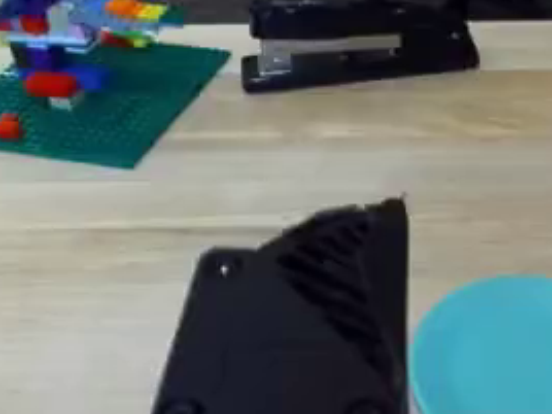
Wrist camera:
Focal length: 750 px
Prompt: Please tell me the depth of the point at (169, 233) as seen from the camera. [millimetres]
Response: ~458mm.

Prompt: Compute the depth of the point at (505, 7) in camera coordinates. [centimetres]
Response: ~244.7cm.

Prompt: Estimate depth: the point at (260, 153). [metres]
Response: ~0.512m.

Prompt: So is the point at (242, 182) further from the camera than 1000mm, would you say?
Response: No.

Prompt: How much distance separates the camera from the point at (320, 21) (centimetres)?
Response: ~58.0cm.

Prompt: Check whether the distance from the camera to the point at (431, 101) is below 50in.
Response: Yes.

